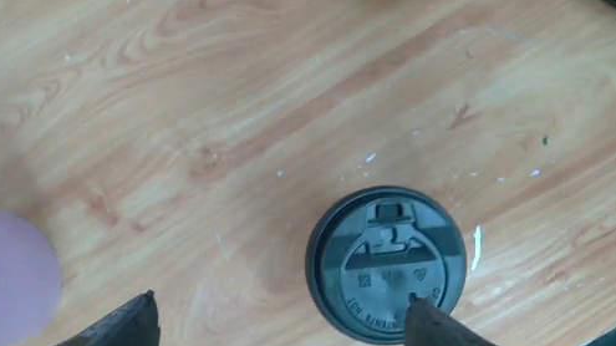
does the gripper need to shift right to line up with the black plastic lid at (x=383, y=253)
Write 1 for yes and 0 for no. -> 1
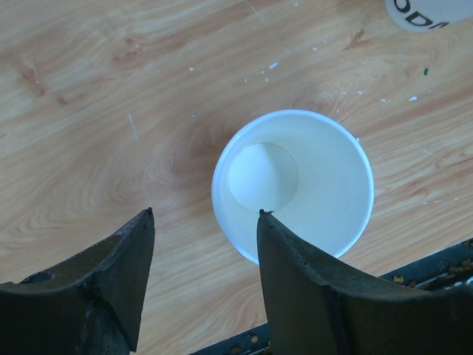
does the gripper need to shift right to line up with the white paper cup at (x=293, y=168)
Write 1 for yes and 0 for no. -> 1
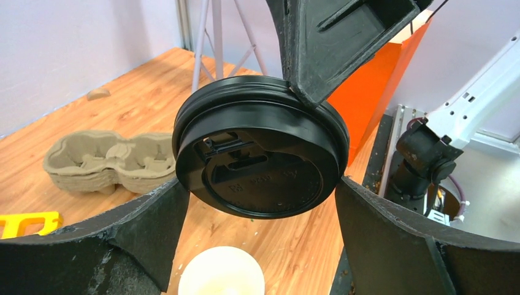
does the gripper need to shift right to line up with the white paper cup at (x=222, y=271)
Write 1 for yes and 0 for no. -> 0
